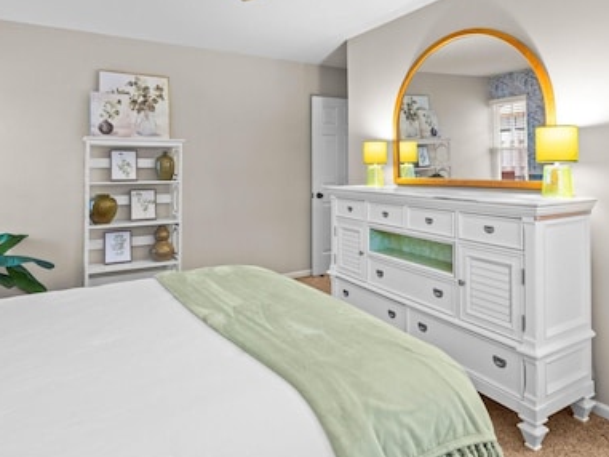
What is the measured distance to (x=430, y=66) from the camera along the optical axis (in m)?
3.15

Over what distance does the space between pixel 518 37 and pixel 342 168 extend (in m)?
2.76

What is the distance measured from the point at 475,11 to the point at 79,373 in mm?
2927

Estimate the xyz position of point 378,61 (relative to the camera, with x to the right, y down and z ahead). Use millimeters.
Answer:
(620, -1424, 3734)

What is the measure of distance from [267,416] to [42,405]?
1.81ft

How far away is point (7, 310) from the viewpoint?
1.84 metres

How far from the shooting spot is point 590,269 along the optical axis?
237cm

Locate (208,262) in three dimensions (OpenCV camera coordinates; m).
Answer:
(-0.95, 0.32, 4.52)

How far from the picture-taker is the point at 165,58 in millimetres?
4094

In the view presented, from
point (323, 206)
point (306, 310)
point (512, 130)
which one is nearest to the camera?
point (306, 310)

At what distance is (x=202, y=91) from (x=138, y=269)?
5.84 ft

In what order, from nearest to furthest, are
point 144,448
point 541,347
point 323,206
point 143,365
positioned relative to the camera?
point 144,448 → point 143,365 → point 541,347 → point 323,206

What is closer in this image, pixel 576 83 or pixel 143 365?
pixel 143 365

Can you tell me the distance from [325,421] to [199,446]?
30 cm

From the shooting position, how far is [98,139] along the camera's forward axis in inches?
144

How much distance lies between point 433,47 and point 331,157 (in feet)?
7.04

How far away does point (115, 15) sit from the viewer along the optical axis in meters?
3.32

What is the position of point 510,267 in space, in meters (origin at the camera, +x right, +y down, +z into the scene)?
(0.99, 0.18, 2.22)

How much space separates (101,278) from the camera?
3.98m

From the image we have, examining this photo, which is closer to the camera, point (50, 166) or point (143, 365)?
point (143, 365)

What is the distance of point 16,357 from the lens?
1.41 metres

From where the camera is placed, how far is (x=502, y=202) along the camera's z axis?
2197mm

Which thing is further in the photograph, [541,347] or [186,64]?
[186,64]
